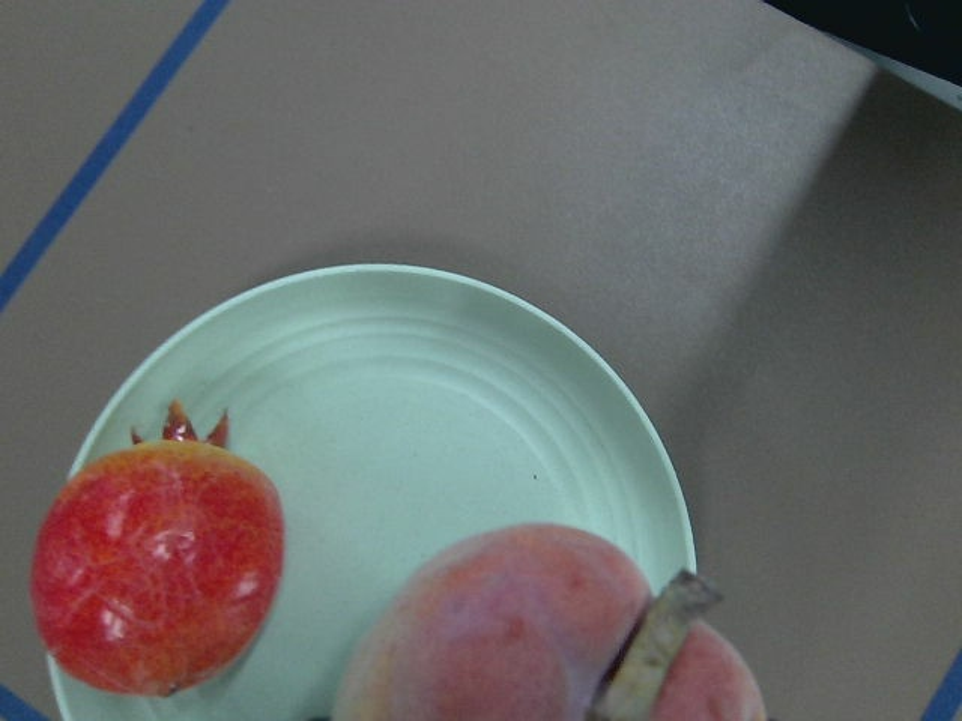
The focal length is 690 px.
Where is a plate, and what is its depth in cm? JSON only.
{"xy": [421, 406], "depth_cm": 27.1}
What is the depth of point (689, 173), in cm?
28.5
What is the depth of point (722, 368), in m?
0.28
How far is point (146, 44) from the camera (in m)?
0.30
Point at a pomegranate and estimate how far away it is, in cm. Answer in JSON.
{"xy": [158, 564], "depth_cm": 20.8}
